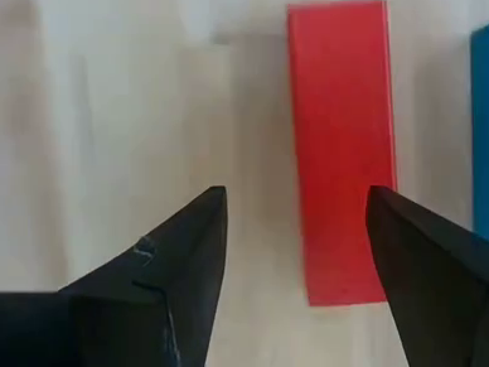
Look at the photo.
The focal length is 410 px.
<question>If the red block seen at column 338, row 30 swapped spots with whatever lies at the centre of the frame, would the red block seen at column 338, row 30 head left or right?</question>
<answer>left</answer>
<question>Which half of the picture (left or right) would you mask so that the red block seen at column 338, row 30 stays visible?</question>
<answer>left</answer>
